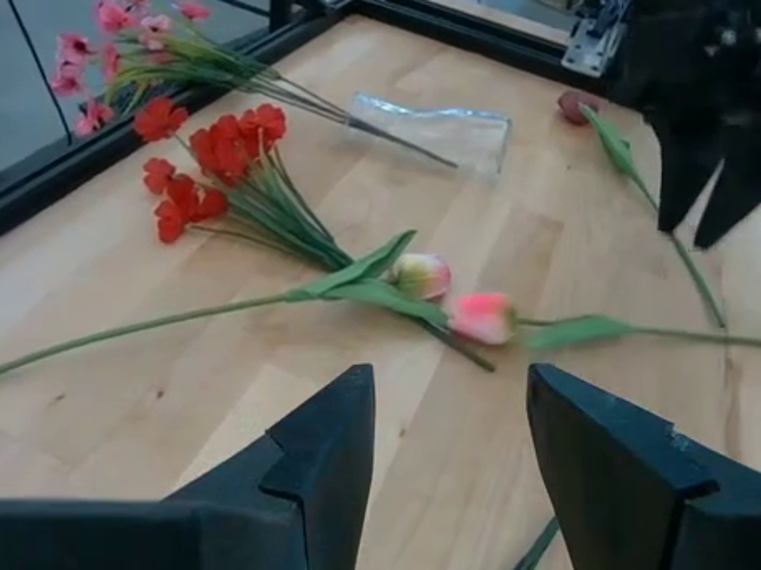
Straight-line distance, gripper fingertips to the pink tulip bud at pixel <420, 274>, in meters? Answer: 0.255 meters, roughly.
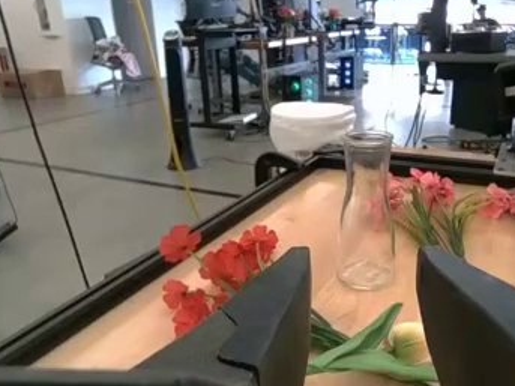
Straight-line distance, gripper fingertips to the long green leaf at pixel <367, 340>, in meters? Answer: 0.249 meters, roughly.
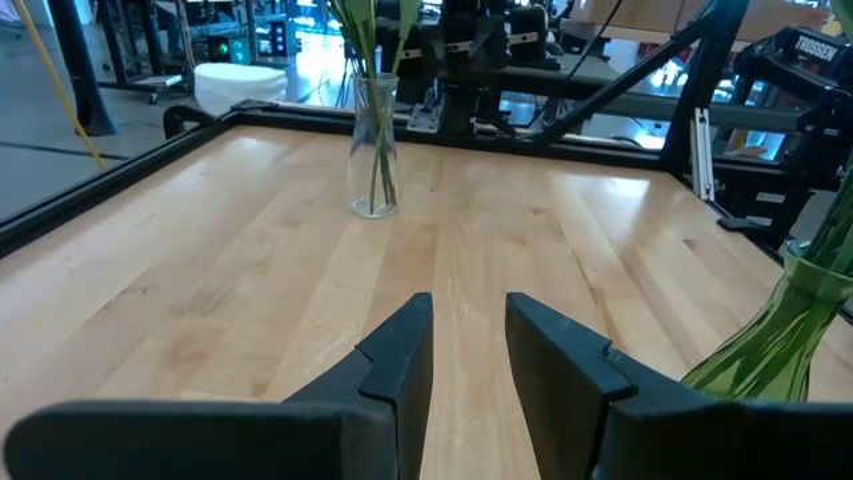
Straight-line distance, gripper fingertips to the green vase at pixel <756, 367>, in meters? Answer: 0.208 meters, roughly.
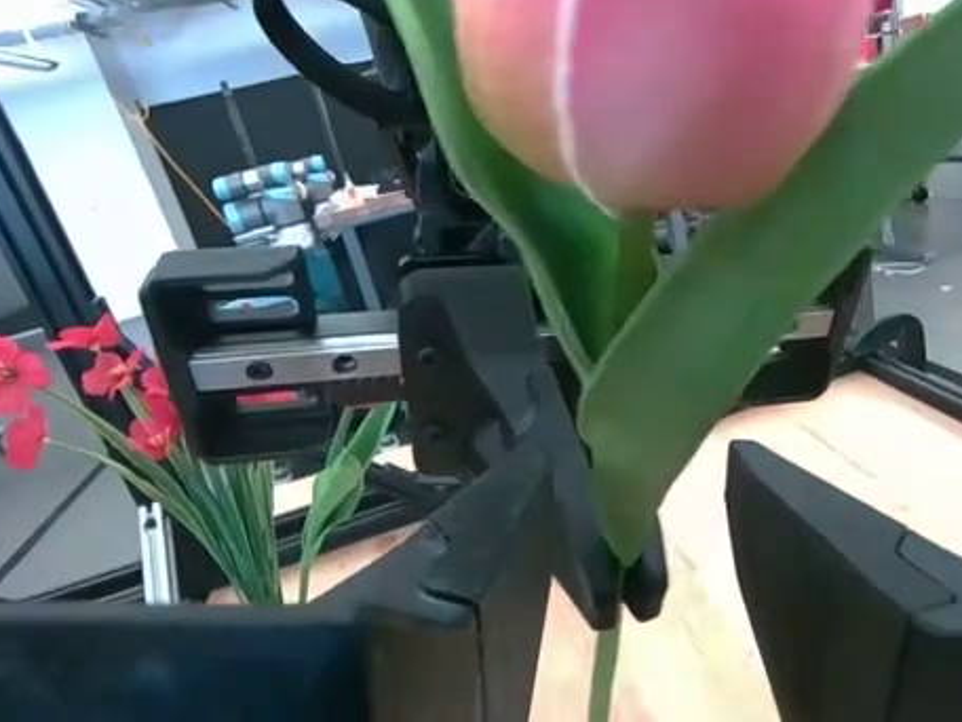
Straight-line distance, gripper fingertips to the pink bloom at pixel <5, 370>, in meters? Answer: 0.308 meters, roughly.
